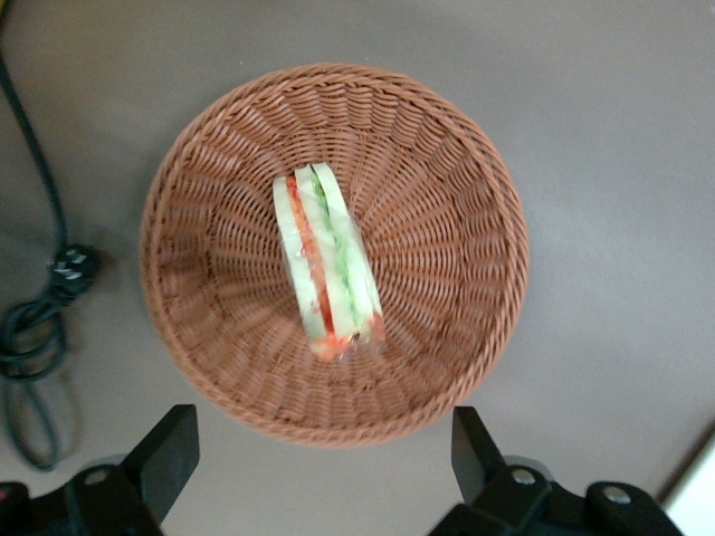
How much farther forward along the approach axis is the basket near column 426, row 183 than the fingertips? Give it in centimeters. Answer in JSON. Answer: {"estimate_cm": 21}
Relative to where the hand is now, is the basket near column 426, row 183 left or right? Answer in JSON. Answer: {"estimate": "right"}
